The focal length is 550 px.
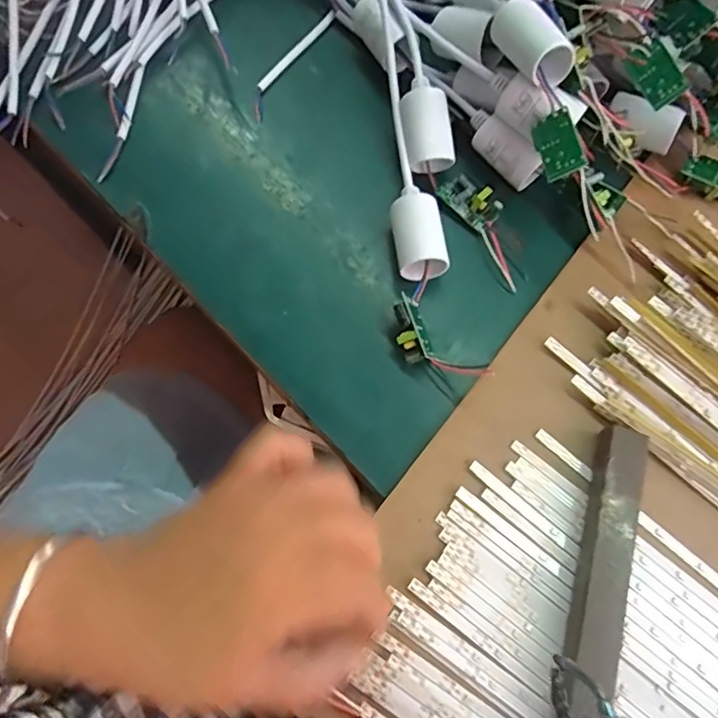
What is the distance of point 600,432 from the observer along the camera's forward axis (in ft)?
0.972

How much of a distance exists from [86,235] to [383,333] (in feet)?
3.557

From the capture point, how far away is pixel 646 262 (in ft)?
1.078

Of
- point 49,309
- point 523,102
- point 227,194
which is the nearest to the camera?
point 523,102

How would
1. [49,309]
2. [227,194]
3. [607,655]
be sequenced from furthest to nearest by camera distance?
[49,309] → [227,194] → [607,655]

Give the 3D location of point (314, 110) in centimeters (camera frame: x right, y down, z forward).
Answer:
(-3.0, -16.5, 36.7)

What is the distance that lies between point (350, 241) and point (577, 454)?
17.7cm

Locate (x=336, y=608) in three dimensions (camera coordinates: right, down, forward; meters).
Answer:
(-0.009, 0.095, 0.211)

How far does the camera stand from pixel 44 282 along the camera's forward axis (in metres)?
1.203

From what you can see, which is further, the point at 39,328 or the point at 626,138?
the point at 39,328

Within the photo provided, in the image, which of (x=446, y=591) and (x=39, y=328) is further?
(x=39, y=328)

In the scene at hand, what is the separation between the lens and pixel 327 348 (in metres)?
0.316

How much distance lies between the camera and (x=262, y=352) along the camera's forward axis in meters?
0.311

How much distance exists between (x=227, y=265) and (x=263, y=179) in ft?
0.208

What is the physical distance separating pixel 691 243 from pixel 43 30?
438 mm

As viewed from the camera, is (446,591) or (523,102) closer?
(446,591)

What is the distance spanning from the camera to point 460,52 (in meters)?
0.333

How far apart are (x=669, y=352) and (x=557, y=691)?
0.188 m

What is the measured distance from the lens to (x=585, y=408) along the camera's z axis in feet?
0.990

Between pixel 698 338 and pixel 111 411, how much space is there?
409mm

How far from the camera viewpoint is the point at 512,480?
288 millimetres

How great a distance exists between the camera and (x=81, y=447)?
0.431 m

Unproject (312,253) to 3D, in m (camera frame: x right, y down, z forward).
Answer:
(-0.028, -0.063, 0.330)
